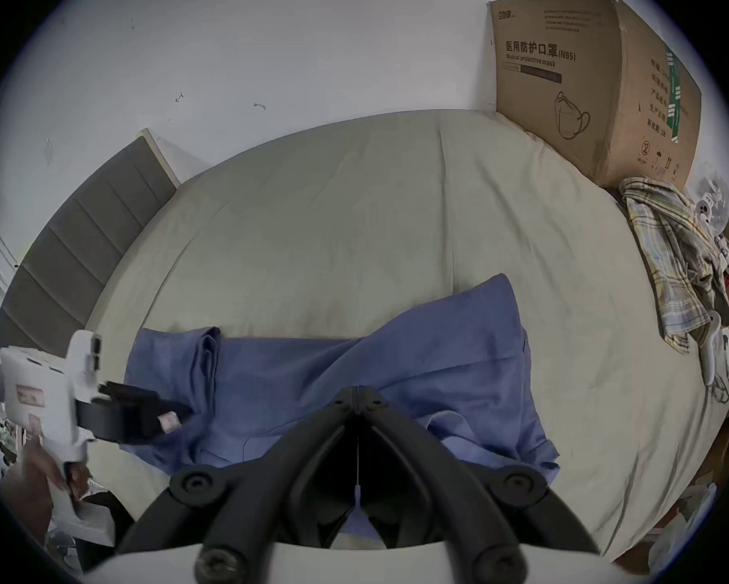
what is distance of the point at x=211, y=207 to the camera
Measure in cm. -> 48.6
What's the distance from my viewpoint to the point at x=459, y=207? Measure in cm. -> 29.8
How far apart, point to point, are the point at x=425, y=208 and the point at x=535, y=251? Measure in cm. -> 16.1
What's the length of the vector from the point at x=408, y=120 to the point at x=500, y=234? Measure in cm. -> 58.4
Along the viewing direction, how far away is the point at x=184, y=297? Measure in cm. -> 30.1
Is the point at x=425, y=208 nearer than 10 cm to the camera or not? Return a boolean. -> false
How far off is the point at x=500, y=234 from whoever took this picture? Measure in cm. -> 25.7
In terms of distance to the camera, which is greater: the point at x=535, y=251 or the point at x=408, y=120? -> point at x=408, y=120
